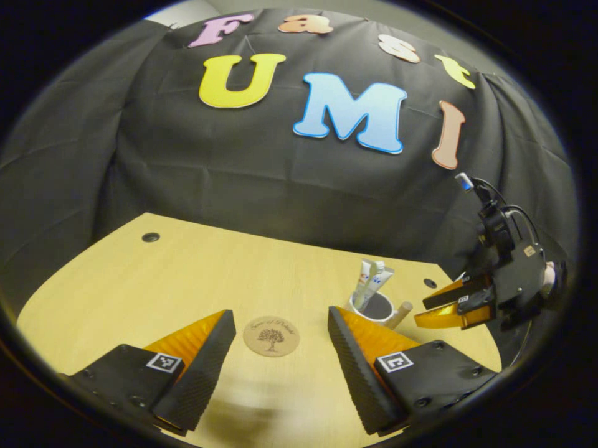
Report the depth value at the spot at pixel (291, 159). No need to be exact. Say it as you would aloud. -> Seventy centimetres.
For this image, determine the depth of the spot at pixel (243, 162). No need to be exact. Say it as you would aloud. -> Seventy-one centimetres.
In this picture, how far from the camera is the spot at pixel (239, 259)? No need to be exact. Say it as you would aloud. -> Forty-eight centimetres.
